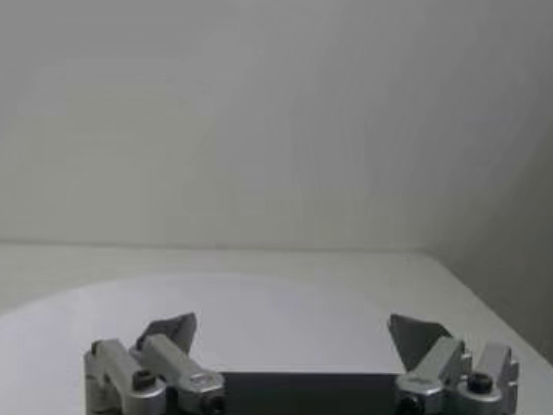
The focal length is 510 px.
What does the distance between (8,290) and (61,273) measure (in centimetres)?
6.1

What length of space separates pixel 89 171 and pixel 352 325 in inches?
15.03

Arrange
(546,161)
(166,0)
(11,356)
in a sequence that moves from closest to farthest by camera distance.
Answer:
(11,356), (166,0), (546,161)

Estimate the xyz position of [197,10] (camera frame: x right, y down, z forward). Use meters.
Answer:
(-0.092, -0.229, 0.586)

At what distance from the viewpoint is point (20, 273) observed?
532mm

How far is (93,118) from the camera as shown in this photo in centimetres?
60.7

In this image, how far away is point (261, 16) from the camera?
0.59m

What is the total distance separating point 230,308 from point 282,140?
0.25 metres

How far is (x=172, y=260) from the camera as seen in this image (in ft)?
1.95

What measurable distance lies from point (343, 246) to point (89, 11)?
418 mm

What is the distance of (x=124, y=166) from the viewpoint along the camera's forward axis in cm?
62.0

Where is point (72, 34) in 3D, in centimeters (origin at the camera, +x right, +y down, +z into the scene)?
(-24.0, -20.2, 58.8)

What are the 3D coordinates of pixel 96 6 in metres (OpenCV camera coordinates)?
(-0.209, -0.232, 0.582)

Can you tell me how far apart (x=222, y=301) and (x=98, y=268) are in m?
0.18

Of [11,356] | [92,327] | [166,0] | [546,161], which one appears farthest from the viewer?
[546,161]

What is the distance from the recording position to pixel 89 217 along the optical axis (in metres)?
0.63

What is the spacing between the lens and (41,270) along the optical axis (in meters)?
0.54

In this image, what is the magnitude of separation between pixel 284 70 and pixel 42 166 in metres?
0.32

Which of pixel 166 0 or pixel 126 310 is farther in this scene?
pixel 166 0

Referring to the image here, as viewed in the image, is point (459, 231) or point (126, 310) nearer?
point (126, 310)

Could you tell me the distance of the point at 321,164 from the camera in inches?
24.90

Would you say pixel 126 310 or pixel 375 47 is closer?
pixel 126 310

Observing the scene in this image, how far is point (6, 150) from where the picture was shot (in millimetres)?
610
